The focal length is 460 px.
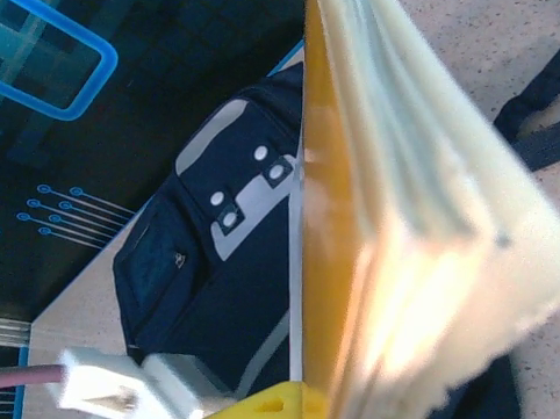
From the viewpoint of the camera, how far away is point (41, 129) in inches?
23.75

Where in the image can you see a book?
(430, 187)

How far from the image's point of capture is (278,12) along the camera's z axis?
1.776 feet

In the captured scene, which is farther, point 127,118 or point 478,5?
point 127,118

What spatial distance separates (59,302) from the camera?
84.3cm

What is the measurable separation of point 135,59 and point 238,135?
19.1cm

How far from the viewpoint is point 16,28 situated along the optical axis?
0.505 m

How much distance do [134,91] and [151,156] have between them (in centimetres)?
11.0

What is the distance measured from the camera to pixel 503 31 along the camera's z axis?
35.8 centimetres

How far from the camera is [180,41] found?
1.795 ft

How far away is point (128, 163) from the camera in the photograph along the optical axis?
0.672 meters

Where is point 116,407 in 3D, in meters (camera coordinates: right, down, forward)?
(-0.068, 0.083, 0.188)

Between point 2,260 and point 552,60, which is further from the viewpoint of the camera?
point 2,260

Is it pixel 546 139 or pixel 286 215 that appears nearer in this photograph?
pixel 546 139

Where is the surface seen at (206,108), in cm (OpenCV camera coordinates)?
(-9.8, -13.5, 62.4)

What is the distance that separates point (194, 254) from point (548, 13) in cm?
34.7

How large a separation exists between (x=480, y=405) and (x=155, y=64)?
0.501 m

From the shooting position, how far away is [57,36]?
0.519m
